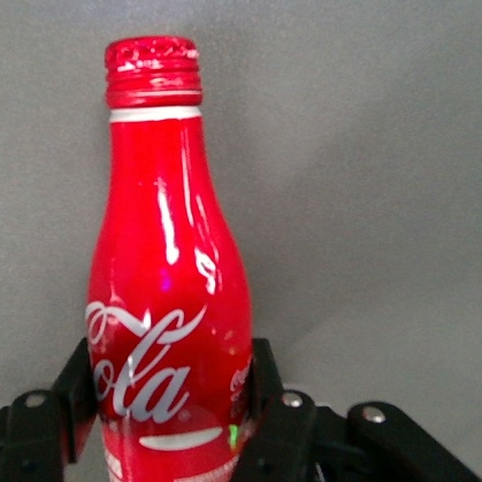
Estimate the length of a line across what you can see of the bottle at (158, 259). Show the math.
True span: about 4.3 cm
Endpoints: (93, 259), (241, 259)
Apparent span = 241 - 93 = 148 px
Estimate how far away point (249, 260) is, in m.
0.168
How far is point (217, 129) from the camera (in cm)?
15.9
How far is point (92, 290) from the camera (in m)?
0.126
